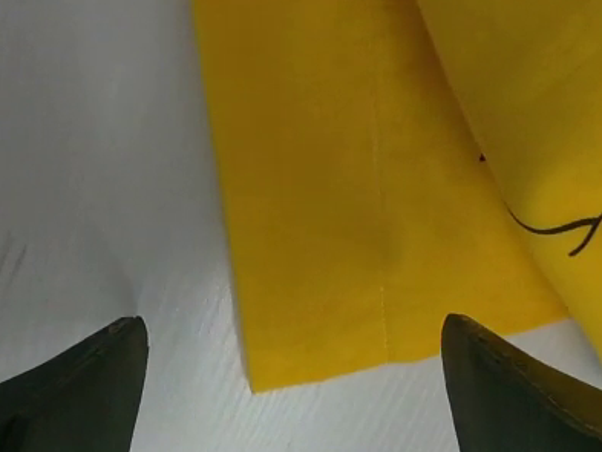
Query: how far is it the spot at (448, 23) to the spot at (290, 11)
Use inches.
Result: 1.4 inches
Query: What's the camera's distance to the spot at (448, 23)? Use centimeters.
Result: 11.8 centimeters
